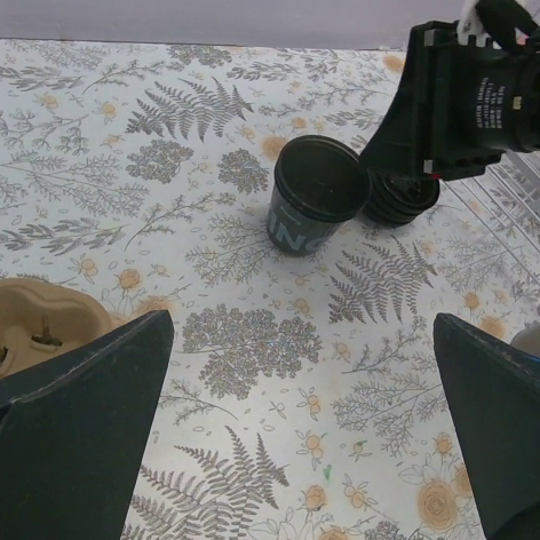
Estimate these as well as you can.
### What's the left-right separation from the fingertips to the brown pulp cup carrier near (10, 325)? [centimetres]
22.0 left

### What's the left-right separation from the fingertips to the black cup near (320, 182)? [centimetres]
1.5 right

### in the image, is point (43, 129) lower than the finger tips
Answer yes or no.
No

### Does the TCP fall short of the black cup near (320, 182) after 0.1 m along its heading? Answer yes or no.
Yes

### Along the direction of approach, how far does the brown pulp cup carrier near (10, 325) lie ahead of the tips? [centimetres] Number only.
9.7

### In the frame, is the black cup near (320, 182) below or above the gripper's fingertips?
Above

